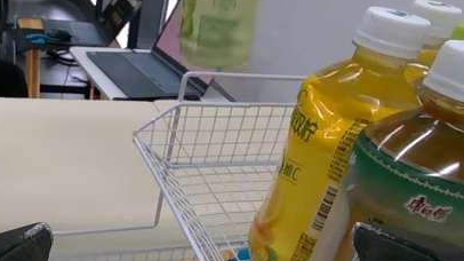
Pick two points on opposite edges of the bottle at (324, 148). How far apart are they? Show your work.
Real size: about 14.7 cm
Edges: (251, 258), (413, 16)
Size in pixels = sqrt((413 - 251)^2 + (258 - 16)^2) = 291 px
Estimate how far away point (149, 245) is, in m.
0.486
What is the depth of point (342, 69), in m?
0.215
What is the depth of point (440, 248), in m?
0.078
